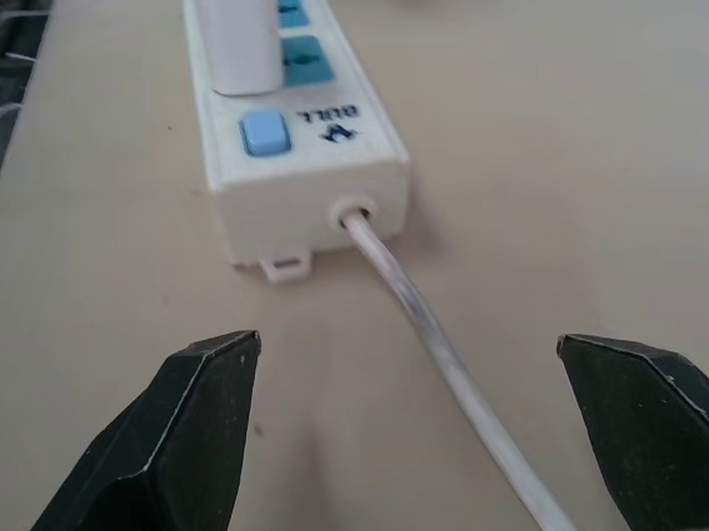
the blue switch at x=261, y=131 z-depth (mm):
142
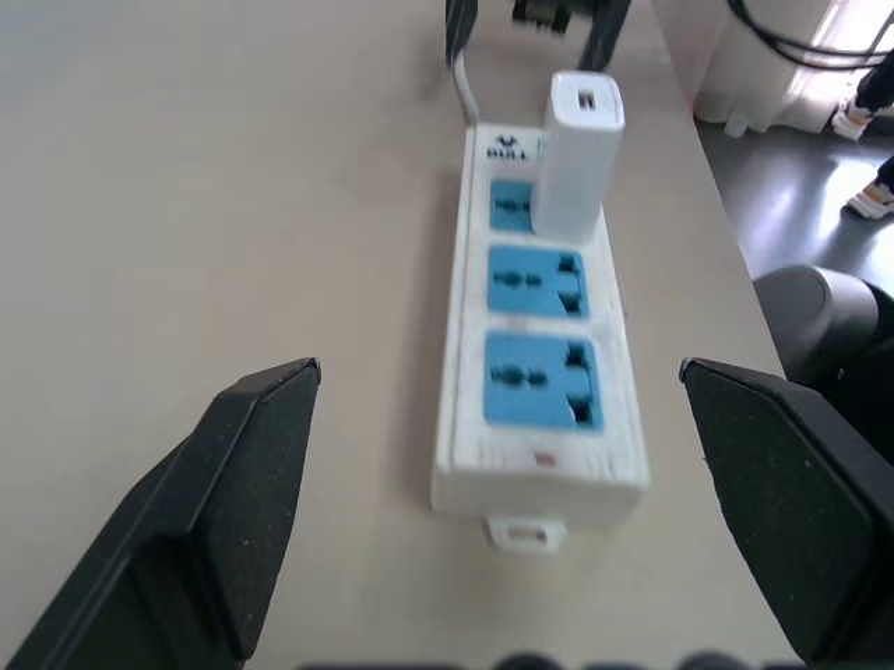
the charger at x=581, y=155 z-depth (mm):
167
